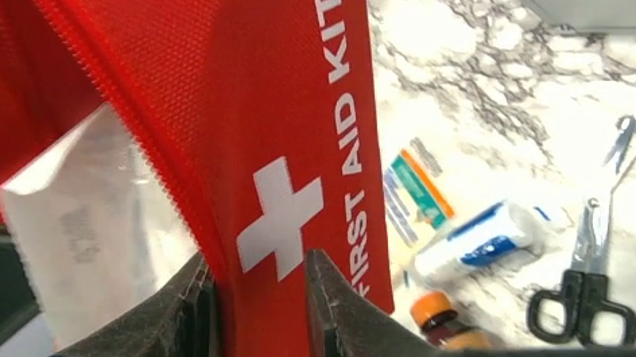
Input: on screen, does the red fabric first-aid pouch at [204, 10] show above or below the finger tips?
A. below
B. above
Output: B.
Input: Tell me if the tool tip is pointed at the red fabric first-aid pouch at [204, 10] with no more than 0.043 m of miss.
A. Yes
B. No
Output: B.
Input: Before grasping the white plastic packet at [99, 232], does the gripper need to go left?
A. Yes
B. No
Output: A.
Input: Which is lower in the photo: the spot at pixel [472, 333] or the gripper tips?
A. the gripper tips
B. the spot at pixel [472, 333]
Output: B.
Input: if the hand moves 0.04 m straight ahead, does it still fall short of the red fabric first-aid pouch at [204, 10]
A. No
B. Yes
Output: A.
